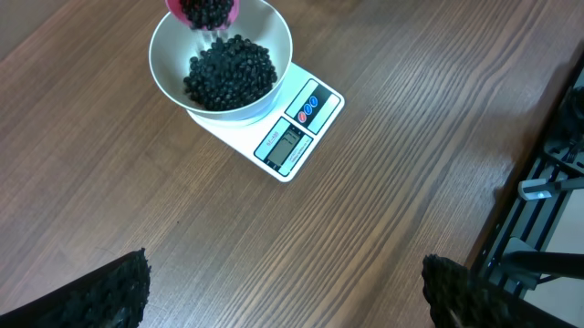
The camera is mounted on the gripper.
Operator: Which is nearer the gripper, the bowl located at (179,42) or the white scale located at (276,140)?
Robot: The white scale
